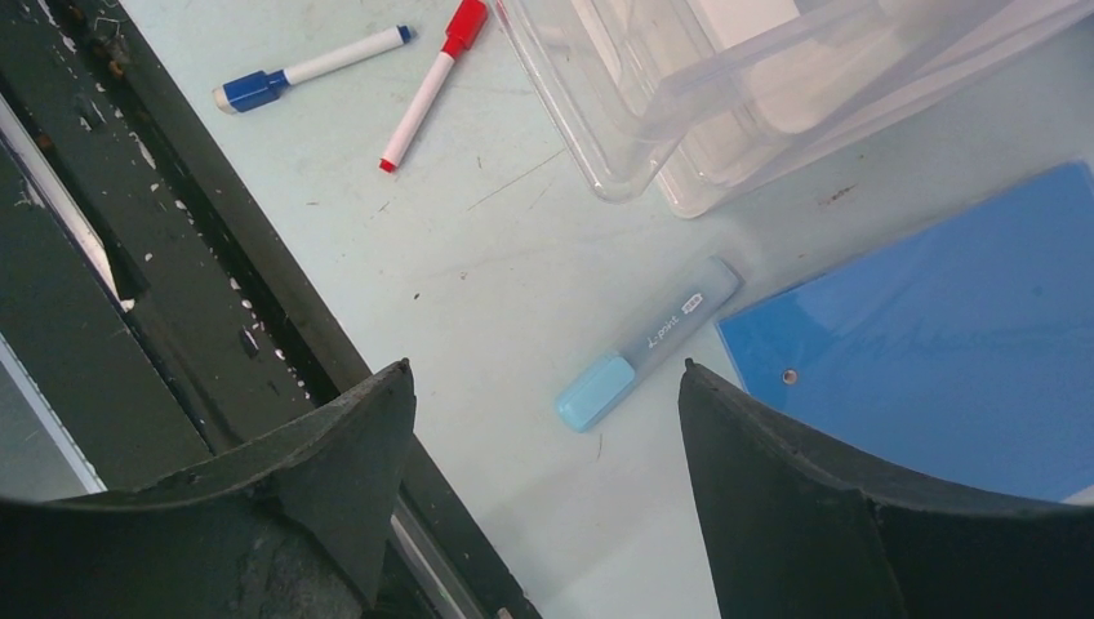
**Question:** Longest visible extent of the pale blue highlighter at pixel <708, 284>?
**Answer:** about 0.118m

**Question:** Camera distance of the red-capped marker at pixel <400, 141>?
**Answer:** about 0.299m

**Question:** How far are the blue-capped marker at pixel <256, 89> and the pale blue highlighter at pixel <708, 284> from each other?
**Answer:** about 0.265m

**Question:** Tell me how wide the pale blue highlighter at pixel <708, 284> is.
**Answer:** about 0.024m

